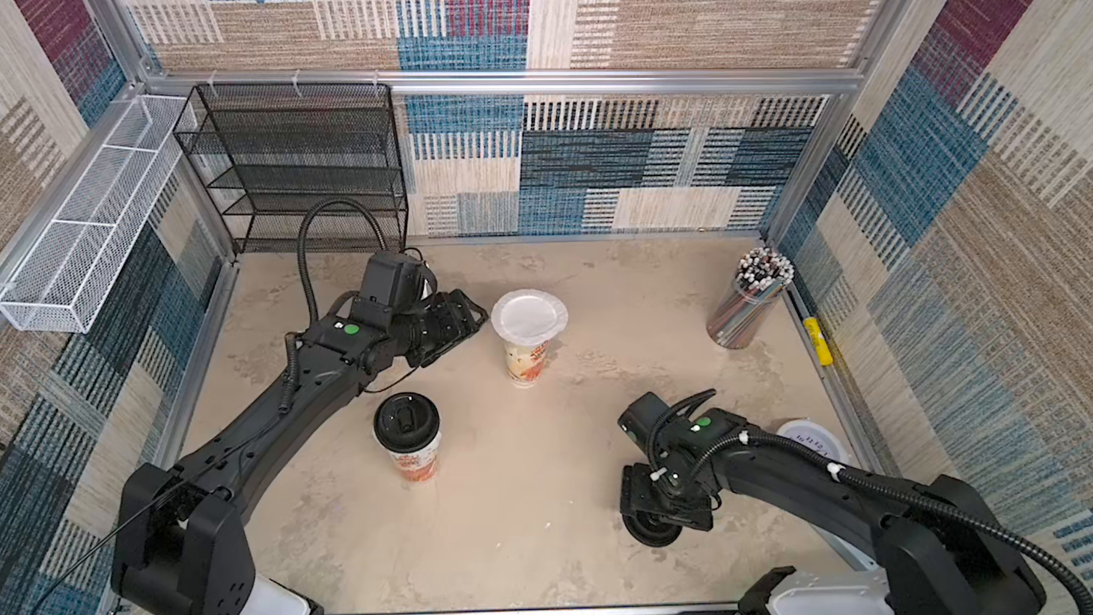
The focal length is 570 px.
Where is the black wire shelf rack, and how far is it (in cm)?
(273, 154), 110.3 cm
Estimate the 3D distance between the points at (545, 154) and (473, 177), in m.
0.15
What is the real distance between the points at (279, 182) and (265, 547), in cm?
67.9
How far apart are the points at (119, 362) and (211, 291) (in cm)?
33.7
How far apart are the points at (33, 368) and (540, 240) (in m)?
0.91
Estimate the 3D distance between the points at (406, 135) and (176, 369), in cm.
61.9
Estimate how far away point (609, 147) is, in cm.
111.1
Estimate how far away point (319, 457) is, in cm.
93.0
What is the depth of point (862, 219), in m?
0.98
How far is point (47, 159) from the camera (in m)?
0.76
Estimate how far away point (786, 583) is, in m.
0.66
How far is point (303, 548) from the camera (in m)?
0.84
